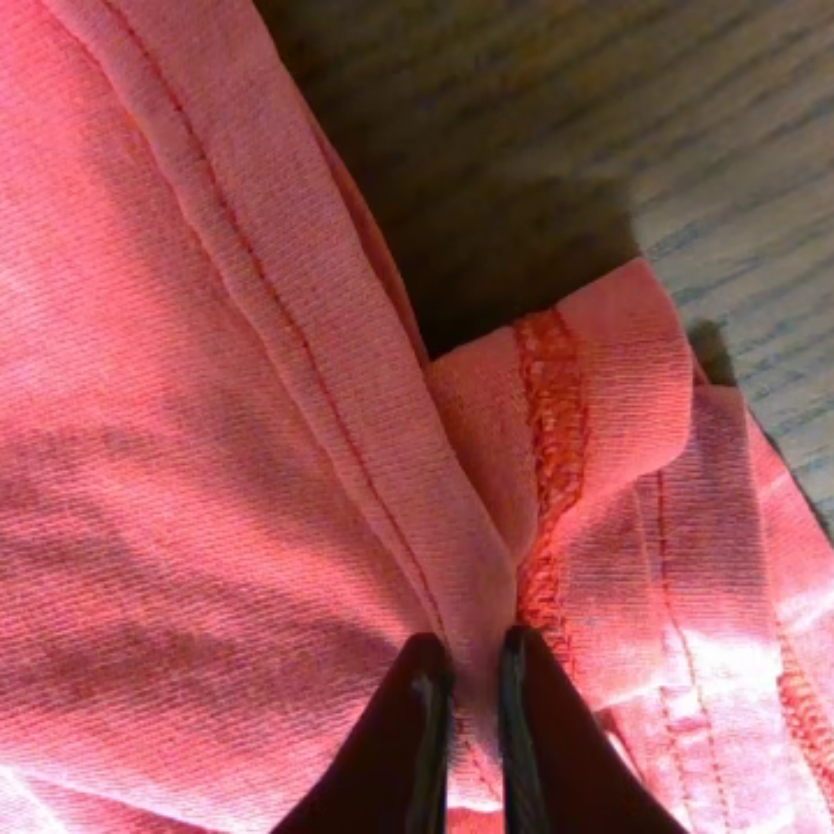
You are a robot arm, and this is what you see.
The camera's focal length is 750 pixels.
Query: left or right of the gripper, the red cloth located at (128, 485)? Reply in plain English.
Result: With respect to the fingers, the red cloth located at (128, 485) is located on the left.
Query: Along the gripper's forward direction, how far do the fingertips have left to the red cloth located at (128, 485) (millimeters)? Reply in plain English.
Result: Projected onto the approach axis, the distance from the fingertips to the red cloth located at (128, 485) comes to 15 millimeters.
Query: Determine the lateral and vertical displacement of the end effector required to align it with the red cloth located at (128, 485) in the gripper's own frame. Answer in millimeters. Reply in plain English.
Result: To line the gripper up with the red cloth located at (128, 485) in its own frame, it should move 45 millimeters left and 21 millimeters up.
